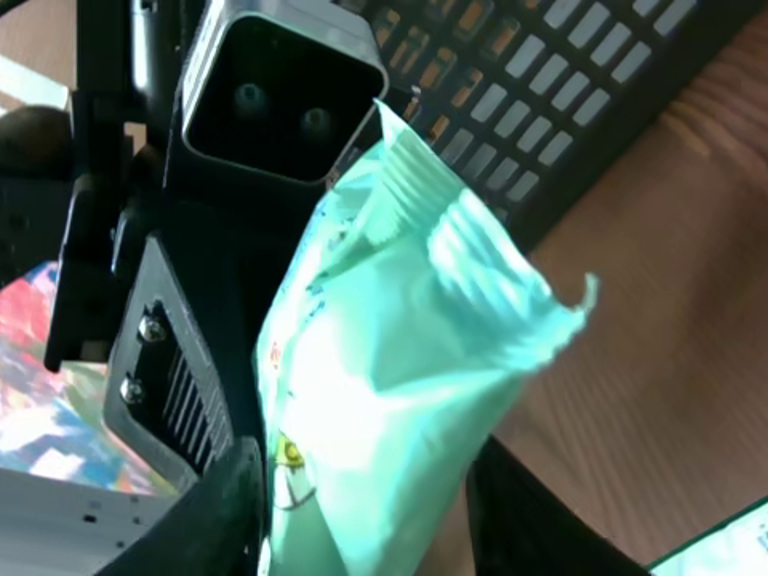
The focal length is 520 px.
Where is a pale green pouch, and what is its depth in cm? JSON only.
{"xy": [415, 320], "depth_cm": 7.6}
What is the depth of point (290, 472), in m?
0.08
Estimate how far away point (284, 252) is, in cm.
15.5
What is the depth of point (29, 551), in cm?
31.4
